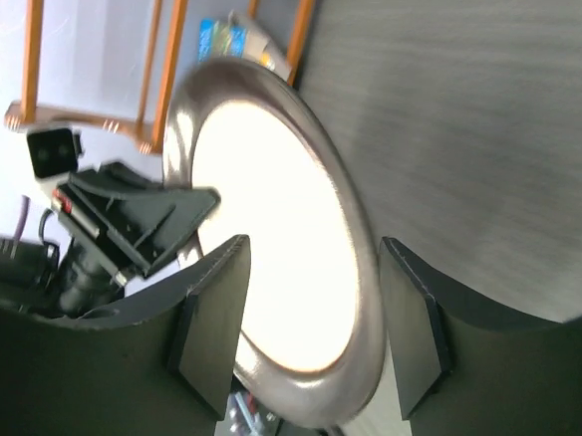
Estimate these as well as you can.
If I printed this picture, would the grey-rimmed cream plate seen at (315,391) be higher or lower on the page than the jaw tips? lower
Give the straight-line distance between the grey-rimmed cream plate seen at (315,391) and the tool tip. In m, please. 0.102 metres
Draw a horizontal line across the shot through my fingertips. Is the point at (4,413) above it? no
